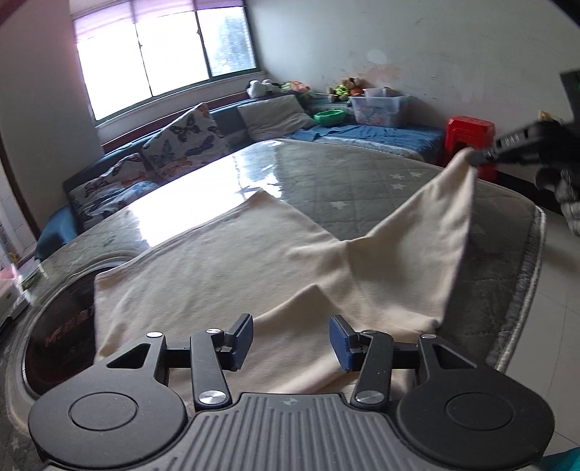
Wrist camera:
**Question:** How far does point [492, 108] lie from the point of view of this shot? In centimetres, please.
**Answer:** 124.0 cm

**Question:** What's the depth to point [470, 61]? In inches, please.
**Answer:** 45.5 in

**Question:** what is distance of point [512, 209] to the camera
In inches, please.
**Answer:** 10.8 in

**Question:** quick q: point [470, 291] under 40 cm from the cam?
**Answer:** yes

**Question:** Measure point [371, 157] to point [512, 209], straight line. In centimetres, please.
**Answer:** 28.6 cm

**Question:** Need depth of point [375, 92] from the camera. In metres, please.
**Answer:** 1.744 m

